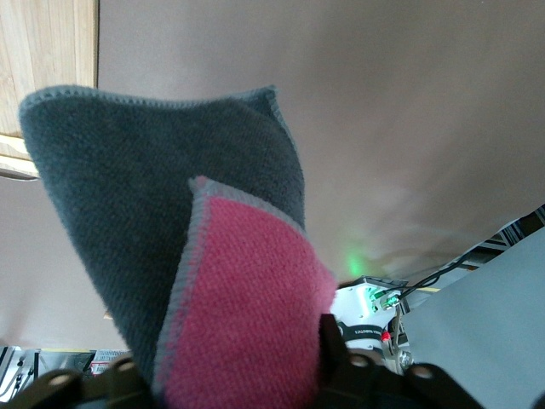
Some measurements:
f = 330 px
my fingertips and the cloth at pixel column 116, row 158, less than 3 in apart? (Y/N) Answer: N
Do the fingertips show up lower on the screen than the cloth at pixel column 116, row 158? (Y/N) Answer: Y
